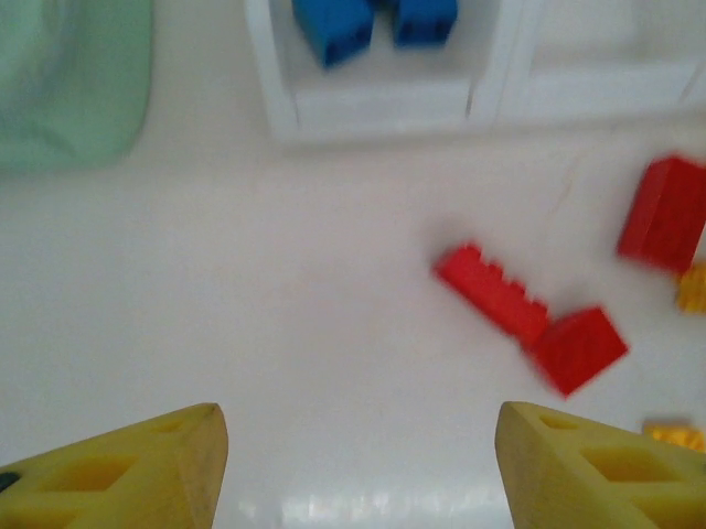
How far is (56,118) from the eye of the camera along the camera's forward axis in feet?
0.643

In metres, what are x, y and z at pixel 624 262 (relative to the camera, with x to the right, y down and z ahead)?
(0.167, -0.001, 0.265)

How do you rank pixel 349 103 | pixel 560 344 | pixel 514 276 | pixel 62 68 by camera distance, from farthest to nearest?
pixel 514 276 → pixel 560 344 → pixel 349 103 → pixel 62 68

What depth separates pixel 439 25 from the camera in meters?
0.238

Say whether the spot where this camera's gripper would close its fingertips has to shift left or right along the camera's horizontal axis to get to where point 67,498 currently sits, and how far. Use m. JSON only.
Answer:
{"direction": "left", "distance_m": 0.040}

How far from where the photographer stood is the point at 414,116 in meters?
0.226

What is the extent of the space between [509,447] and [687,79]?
24.6 cm

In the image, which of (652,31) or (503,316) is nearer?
(503,316)

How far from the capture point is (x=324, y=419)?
25.4cm

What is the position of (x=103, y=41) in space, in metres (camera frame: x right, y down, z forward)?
(-0.119, -0.106, 0.205)

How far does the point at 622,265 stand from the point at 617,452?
0.232m

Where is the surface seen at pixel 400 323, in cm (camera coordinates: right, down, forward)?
(2.8, 3.5, 25.8)

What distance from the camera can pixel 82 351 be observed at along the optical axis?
0.249m

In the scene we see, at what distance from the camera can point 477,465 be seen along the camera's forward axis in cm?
25.7

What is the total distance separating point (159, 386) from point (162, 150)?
13.8 centimetres

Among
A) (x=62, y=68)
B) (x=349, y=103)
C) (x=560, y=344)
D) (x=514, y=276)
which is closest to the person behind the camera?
(x=62, y=68)

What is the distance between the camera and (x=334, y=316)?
0.840ft

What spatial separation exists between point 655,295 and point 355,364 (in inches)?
7.47

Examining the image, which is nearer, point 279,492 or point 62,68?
point 62,68

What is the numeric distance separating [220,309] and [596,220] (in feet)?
0.767

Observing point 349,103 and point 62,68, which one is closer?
point 62,68

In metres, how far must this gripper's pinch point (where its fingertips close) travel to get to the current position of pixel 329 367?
0.164

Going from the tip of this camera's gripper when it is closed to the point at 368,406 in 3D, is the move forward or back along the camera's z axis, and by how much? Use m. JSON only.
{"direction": "forward", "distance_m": 0.162}

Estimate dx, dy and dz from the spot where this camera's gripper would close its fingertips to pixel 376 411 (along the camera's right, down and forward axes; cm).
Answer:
(1.2, 5.2, 16.2)

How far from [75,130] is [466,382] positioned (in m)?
0.250

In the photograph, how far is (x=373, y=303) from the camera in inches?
10.13

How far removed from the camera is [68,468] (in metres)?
0.067
